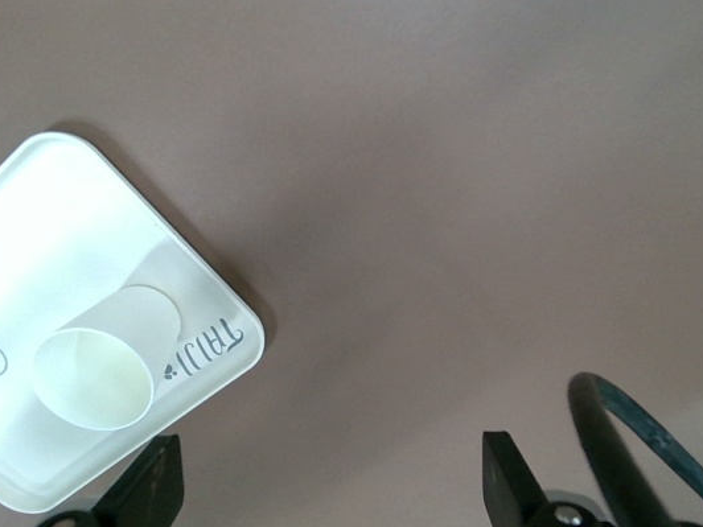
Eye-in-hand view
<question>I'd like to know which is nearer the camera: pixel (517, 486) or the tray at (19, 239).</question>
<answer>pixel (517, 486)</answer>
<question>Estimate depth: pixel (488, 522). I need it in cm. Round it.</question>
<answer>47</answer>
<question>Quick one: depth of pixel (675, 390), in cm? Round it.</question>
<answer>40</answer>
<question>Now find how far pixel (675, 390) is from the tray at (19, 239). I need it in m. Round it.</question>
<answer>0.52</answer>
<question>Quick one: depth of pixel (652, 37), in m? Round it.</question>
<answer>0.30</answer>
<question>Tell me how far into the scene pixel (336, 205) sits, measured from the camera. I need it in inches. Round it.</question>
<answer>14</answer>
